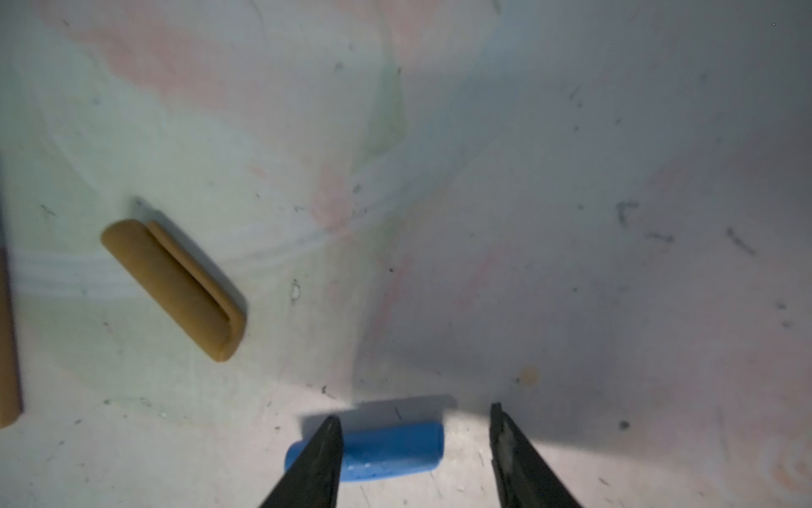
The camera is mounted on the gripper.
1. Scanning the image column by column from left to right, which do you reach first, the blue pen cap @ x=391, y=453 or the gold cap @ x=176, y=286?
The gold cap
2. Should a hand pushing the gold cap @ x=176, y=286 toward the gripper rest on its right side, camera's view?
No
